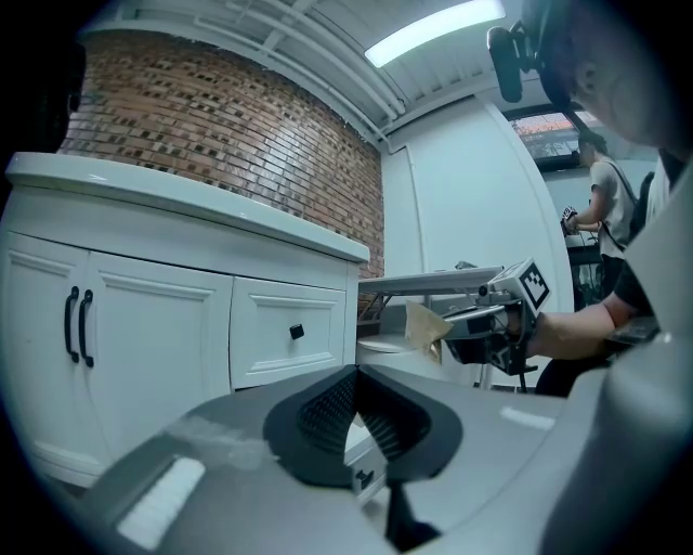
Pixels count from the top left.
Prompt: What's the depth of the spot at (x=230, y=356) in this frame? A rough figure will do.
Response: About 25 cm.

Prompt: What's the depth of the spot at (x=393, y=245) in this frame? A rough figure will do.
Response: About 139 cm.

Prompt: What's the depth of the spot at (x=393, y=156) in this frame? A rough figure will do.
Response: About 153 cm.

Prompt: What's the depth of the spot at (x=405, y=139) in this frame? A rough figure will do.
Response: About 144 cm.

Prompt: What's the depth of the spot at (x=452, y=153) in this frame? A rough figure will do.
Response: About 110 cm.

